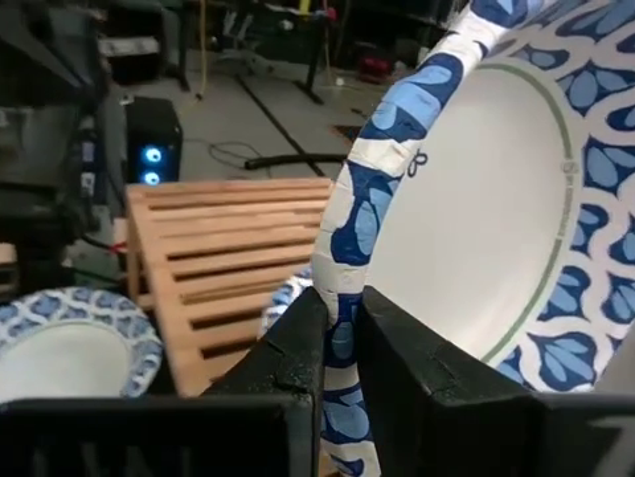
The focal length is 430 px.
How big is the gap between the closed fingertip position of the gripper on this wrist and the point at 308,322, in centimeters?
2.8

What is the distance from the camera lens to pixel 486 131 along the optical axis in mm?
170

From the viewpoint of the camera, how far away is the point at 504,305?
0.647 ft

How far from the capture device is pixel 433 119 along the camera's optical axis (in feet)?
0.32

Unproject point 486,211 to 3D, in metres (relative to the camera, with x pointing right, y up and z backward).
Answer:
(0.070, 0.011, -0.181)

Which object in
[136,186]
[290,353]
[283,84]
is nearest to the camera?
[290,353]

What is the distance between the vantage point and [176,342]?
0.961 ft

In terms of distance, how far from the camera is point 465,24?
4.02 inches

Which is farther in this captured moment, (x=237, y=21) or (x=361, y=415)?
(x=237, y=21)

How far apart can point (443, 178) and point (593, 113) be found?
0.07 metres

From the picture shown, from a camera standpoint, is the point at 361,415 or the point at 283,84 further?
the point at 283,84

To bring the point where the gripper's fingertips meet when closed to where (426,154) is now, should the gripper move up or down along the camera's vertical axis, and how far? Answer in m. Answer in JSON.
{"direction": "up", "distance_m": 0.048}

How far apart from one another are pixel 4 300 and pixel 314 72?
4355 mm

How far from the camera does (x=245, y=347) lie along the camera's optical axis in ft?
1.01

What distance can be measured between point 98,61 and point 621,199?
12.02 inches

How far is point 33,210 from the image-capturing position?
0.43 m

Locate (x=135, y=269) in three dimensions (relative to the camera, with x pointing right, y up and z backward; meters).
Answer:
(-0.214, -0.037, -0.501)

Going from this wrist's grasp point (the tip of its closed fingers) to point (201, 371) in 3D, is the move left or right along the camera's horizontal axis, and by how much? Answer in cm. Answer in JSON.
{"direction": "left", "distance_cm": 8.3}

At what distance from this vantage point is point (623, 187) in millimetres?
182

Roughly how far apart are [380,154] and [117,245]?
521 millimetres

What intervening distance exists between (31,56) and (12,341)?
0.32 metres

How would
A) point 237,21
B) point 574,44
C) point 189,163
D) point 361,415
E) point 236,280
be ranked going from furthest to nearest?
point 237,21, point 189,163, point 236,280, point 574,44, point 361,415

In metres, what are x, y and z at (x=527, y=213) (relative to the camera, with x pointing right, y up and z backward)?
(0.093, 0.011, -0.193)

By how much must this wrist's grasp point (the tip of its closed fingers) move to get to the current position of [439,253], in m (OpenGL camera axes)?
(0.040, 0.012, -0.061)

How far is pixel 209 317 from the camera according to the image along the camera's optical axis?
321 millimetres

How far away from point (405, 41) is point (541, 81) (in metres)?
5.00
